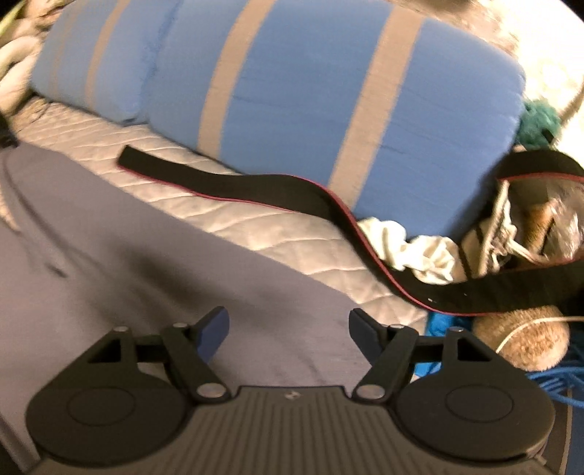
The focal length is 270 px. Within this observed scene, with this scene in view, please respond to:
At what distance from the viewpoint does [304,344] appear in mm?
240

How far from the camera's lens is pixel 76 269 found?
0.211 m

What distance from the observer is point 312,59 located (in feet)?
0.934

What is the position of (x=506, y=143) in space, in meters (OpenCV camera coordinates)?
(0.272, -0.132, 0.241)

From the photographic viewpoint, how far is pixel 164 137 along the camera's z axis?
43.2cm

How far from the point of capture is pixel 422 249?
1.012 feet

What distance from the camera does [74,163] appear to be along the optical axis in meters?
0.342

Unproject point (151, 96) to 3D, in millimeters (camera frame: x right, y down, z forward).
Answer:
(-260, -284, 399)

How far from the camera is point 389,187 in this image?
1.037 feet

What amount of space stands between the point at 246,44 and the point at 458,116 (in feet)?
0.986

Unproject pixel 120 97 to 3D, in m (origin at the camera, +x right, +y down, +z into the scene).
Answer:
(-0.347, -0.308, 0.407)

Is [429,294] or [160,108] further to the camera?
[160,108]

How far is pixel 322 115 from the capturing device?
1.016ft

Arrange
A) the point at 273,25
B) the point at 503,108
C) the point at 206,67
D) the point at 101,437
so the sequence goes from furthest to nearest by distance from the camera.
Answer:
1. the point at 206,67
2. the point at 273,25
3. the point at 503,108
4. the point at 101,437

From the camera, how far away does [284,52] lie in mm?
292

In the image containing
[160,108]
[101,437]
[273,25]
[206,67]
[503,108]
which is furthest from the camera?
[160,108]

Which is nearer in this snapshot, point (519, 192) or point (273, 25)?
point (519, 192)

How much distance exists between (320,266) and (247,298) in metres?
0.093

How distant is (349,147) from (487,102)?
0.197 metres

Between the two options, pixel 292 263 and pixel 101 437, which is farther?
pixel 292 263

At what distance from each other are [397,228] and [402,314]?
106 mm

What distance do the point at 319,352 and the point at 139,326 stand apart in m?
0.165

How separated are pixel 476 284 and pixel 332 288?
170mm
